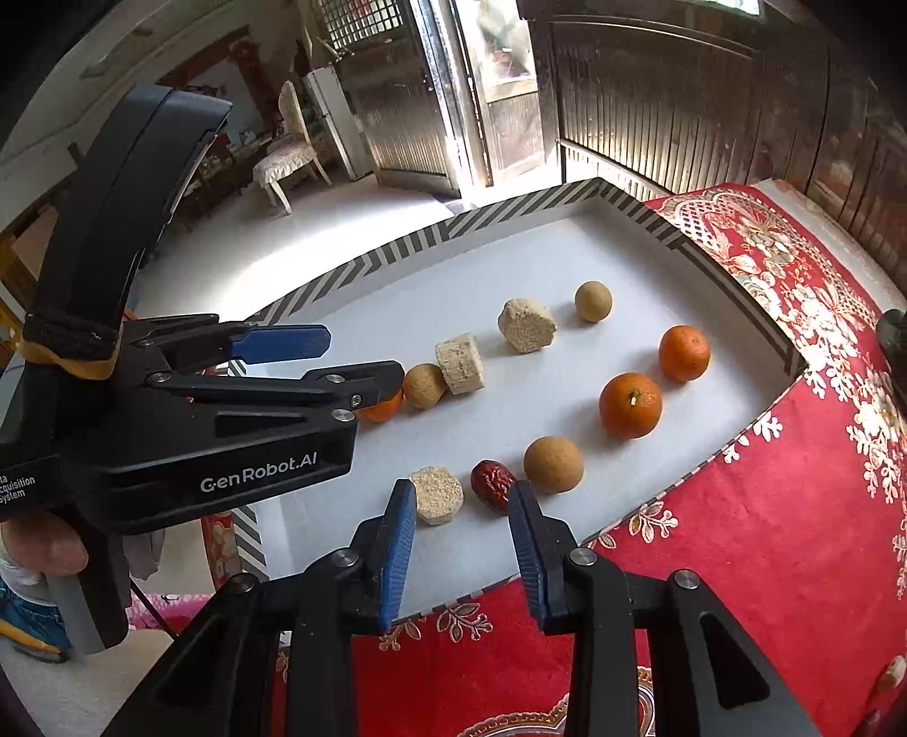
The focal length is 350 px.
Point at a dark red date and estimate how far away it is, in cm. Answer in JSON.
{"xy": [492, 479], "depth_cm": 15.7}
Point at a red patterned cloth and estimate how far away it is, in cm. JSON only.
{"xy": [747, 515], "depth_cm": 13.2}
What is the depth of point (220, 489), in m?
0.067
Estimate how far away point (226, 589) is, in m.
0.061
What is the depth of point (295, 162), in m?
1.975
